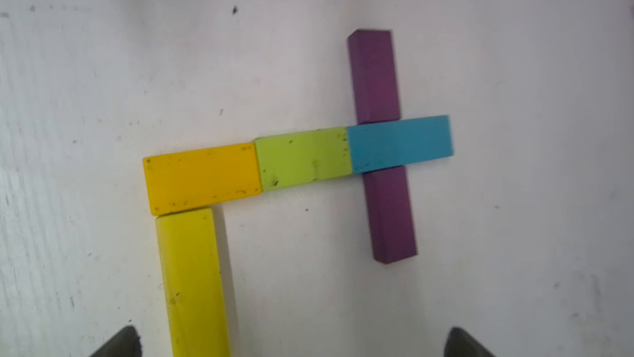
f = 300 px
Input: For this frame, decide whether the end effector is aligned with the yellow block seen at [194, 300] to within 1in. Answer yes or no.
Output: no
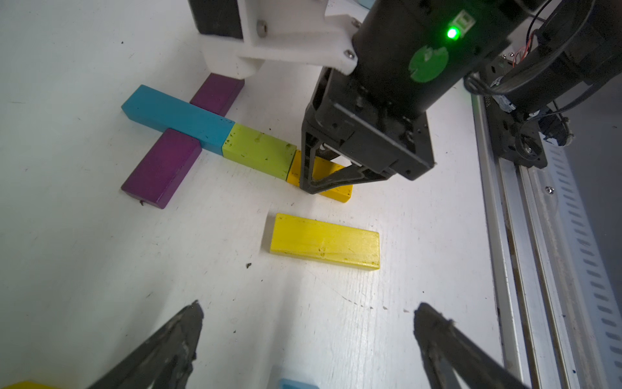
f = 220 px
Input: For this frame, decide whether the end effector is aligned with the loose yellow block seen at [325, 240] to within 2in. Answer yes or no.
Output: yes
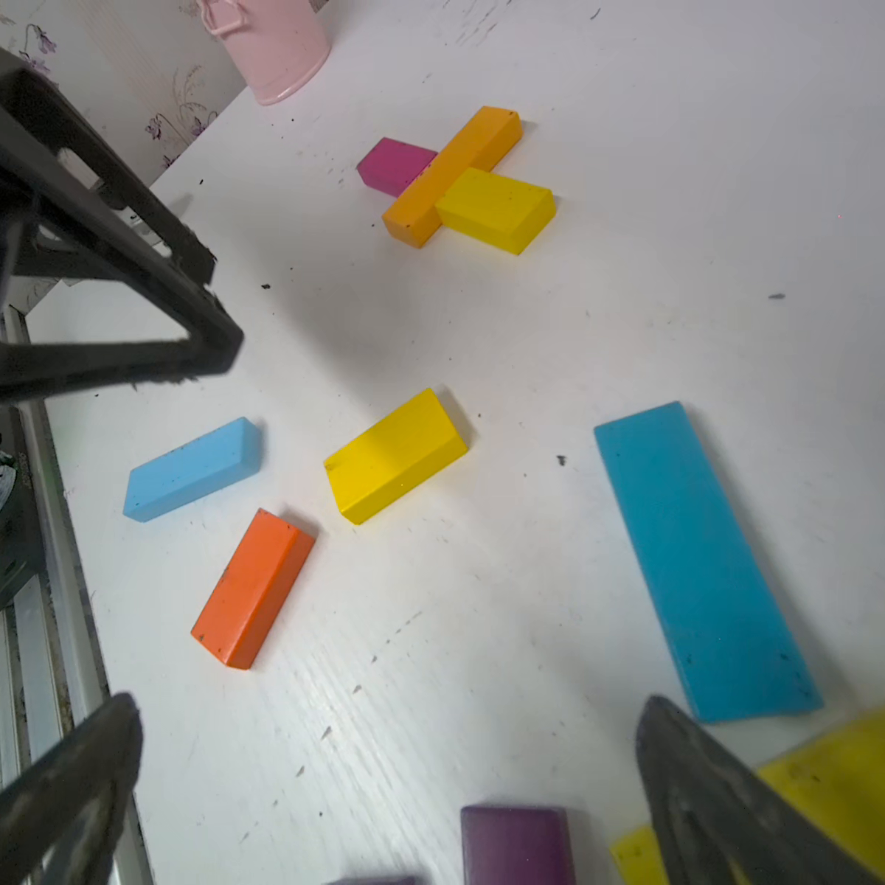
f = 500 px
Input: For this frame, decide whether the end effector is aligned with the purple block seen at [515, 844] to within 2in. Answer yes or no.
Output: no
